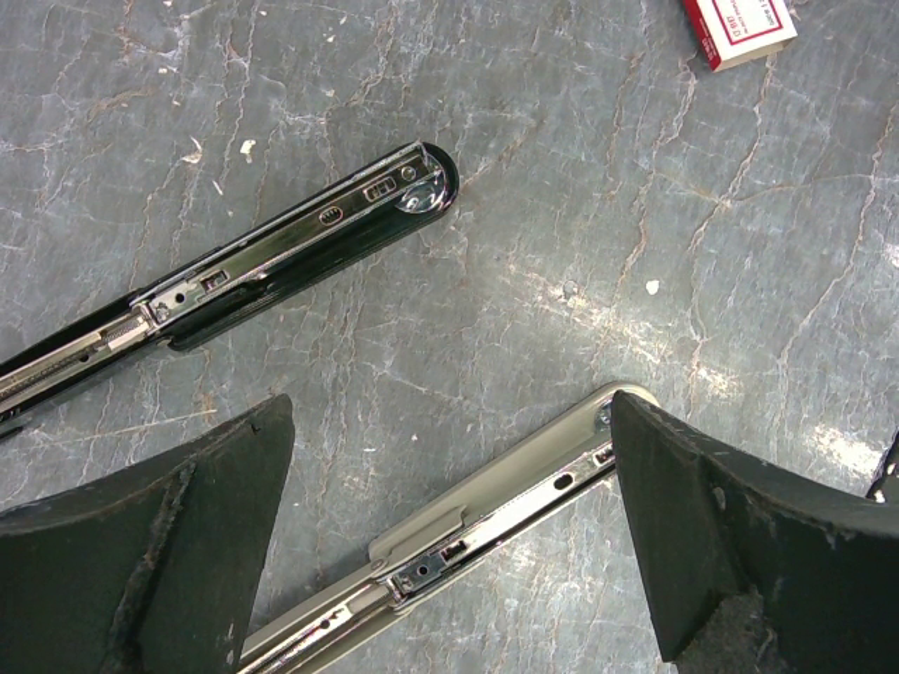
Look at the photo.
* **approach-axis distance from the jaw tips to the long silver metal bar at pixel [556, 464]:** 32mm.
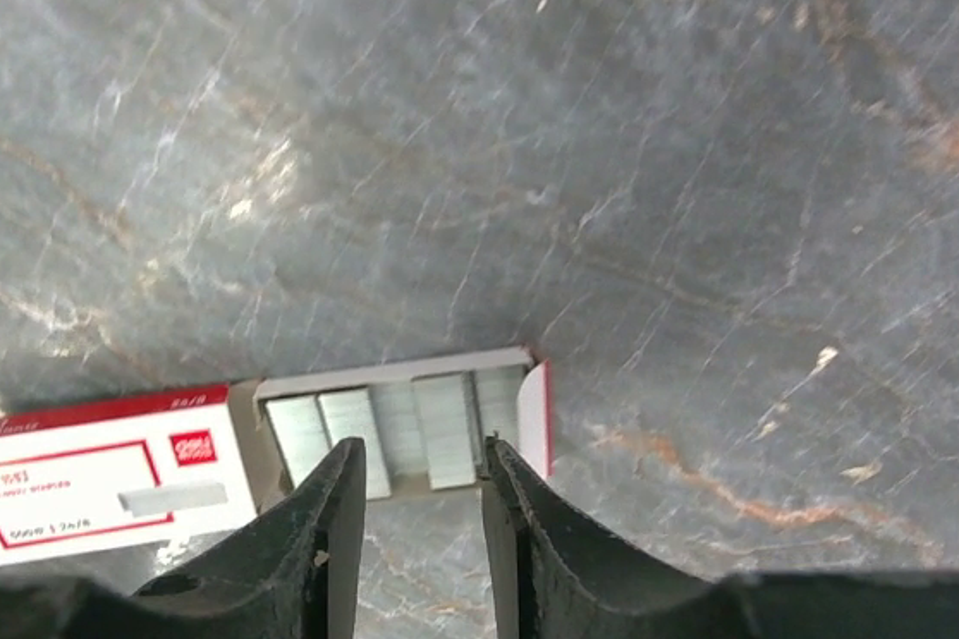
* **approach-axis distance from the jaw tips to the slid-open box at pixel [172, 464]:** 7mm.
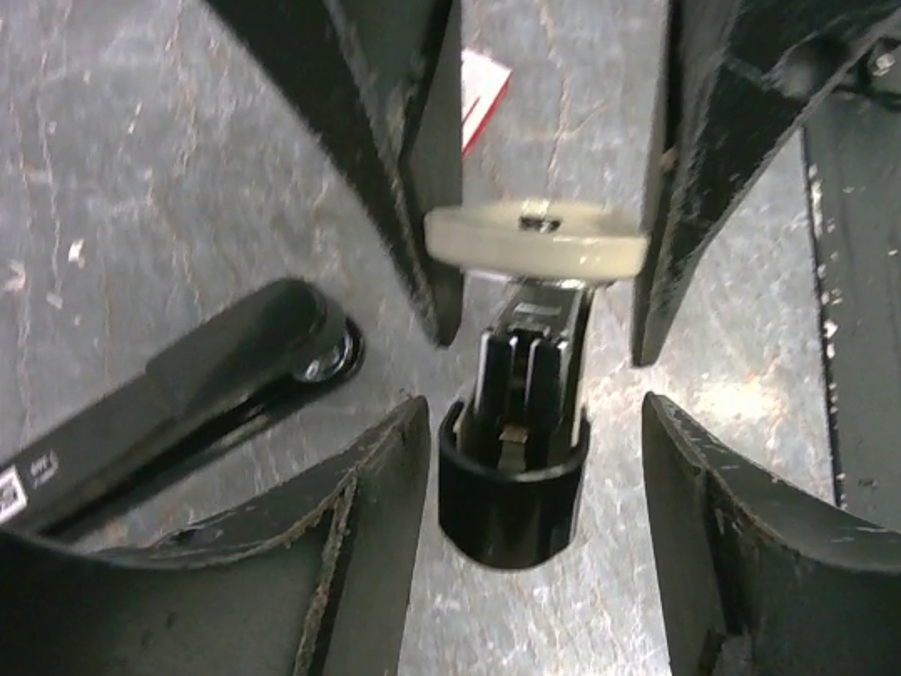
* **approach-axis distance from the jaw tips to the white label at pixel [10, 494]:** 19mm.
